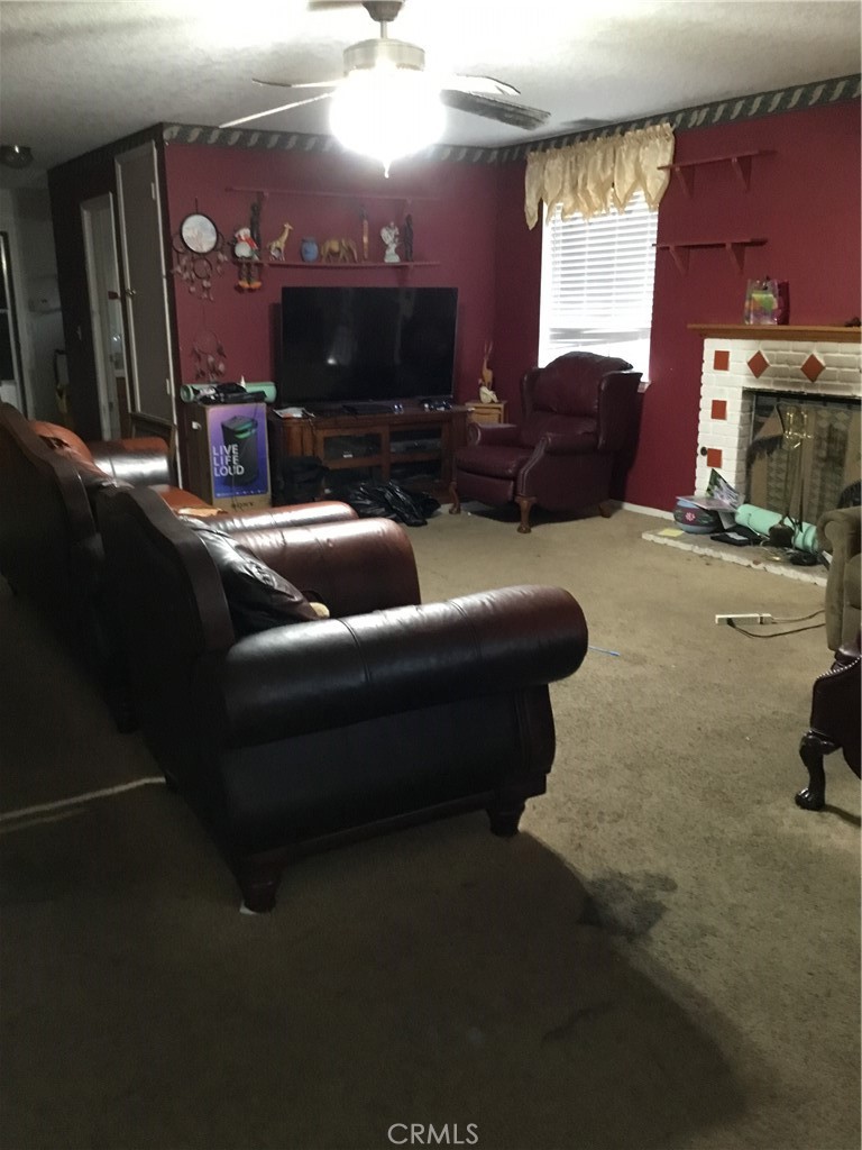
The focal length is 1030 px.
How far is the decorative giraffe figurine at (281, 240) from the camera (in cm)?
678.3
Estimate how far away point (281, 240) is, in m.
6.753
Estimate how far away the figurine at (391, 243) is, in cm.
722.2
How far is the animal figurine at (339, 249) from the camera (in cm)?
710.8
